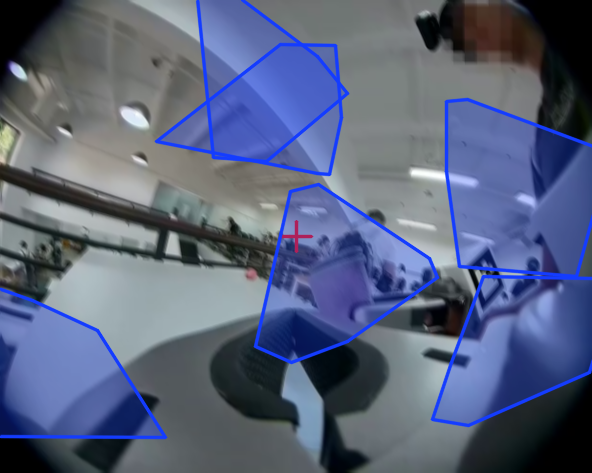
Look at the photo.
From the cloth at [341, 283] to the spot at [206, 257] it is 5.63 m.
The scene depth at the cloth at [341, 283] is 0.15 m.
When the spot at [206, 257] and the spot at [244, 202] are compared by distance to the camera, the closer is the spot at [206, 257].
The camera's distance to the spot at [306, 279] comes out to 1.72 m.
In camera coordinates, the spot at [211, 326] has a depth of 0.34 m.
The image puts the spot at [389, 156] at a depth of 2.79 m.
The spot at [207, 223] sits 5.67 m from the camera.
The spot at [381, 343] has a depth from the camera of 0.05 m.
